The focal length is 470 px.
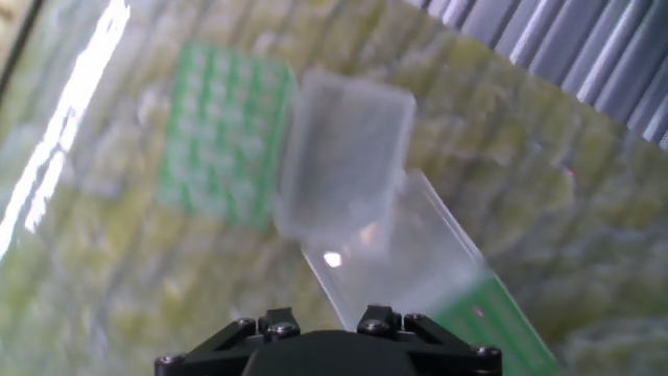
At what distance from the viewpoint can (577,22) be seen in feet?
1.587

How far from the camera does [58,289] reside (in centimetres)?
51.1

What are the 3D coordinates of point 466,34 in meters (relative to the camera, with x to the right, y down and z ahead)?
(0.132, -0.152, 0.484)

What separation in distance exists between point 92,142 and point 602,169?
1.747 ft

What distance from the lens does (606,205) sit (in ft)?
1.614

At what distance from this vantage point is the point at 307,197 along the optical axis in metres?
0.499

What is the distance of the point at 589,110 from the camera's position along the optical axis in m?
0.486

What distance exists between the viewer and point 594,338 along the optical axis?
0.501 metres

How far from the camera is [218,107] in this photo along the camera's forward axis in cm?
35.7

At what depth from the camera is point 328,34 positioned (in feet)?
1.594

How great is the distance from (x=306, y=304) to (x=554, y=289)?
26.3 centimetres

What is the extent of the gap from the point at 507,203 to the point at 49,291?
1.636 feet

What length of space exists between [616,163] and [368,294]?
29.0 cm

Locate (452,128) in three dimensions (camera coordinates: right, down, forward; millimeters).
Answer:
(120, -57, 490)

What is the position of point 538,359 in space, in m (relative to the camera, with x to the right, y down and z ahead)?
(0.150, 0.132, 0.354)

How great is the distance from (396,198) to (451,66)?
0.148 m

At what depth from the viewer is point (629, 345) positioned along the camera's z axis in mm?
501

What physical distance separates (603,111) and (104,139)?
52.0cm
